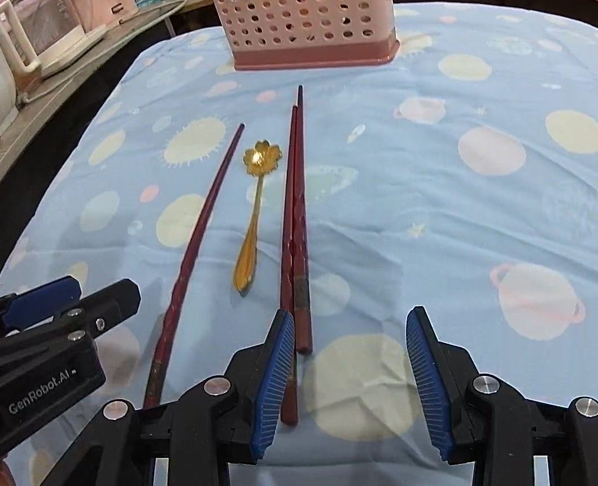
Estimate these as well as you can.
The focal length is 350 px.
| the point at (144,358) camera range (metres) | 0.183 |
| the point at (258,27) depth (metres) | 0.313 |
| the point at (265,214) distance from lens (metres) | 0.222 |
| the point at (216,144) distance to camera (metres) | 0.283 |
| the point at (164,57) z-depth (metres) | 0.486 |
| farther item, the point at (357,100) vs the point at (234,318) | point at (357,100) |
